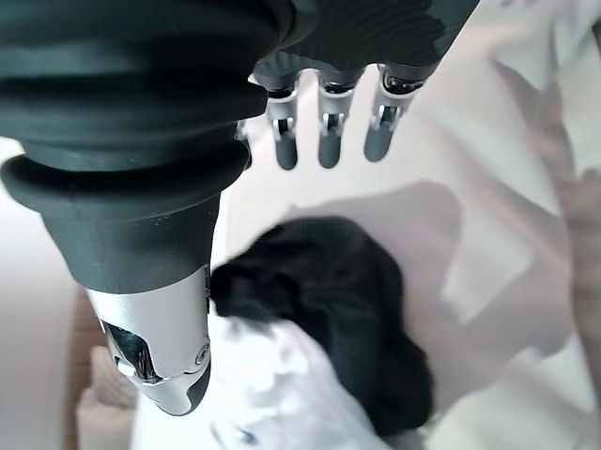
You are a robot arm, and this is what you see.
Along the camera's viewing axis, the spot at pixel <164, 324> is 0.075 m out.
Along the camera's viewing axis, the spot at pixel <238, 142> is 0.068 m out.
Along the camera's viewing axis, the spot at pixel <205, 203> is 0.064 m out.
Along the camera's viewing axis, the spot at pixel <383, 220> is 0.316 m out.
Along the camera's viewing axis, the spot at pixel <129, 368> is 0.082 m out.
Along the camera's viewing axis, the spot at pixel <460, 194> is 0.290 m out.
